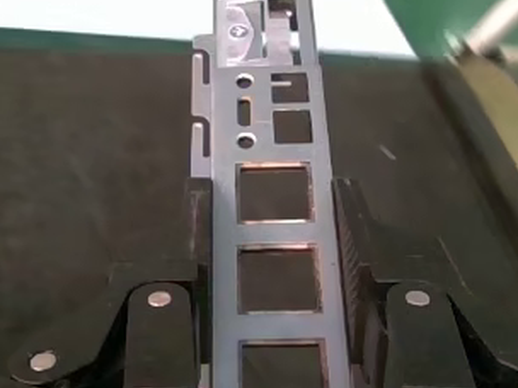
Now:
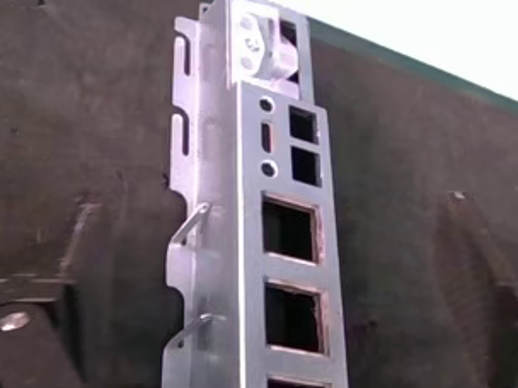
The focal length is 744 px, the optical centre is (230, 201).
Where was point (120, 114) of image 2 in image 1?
out of view
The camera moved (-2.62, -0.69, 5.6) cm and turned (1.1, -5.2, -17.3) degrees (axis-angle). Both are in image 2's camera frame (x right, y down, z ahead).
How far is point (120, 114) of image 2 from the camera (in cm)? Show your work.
Match in image 1: out of view, so can't triangulate
Depth ≈ 18.1 cm
